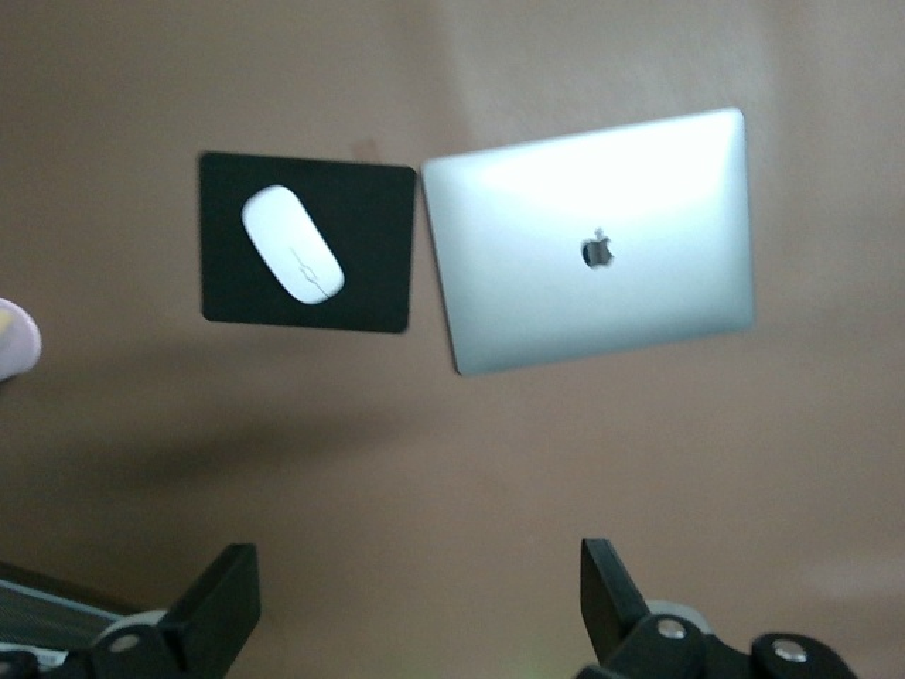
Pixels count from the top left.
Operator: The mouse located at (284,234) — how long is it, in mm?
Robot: 116 millimetres
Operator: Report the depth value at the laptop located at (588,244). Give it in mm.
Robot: 528 millimetres
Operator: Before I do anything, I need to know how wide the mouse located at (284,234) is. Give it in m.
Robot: 0.057 metres
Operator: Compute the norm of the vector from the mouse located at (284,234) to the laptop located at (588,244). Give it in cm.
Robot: 28.7 centimetres
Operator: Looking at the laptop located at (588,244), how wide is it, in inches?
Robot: 8.3 inches
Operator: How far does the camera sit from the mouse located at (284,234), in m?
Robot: 0.505 metres
